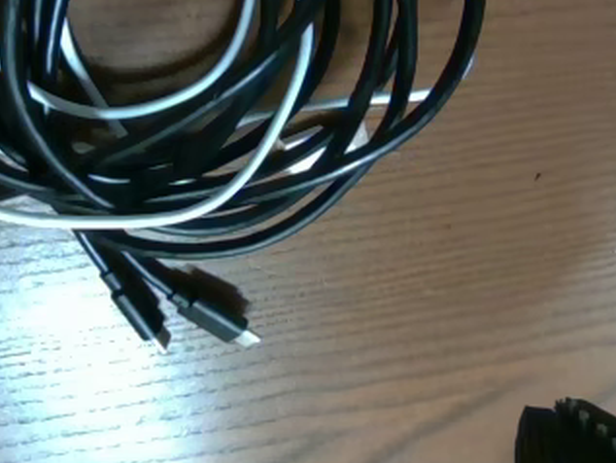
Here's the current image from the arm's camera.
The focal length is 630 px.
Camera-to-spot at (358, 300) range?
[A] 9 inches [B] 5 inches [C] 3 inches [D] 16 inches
[A] 9 inches
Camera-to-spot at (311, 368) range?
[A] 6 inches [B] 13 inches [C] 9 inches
[C] 9 inches
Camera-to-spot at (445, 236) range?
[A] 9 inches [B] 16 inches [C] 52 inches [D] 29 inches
[A] 9 inches
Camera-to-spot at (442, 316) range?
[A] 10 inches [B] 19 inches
[A] 10 inches
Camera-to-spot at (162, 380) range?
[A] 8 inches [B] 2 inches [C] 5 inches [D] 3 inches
[A] 8 inches
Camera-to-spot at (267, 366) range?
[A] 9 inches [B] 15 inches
[A] 9 inches
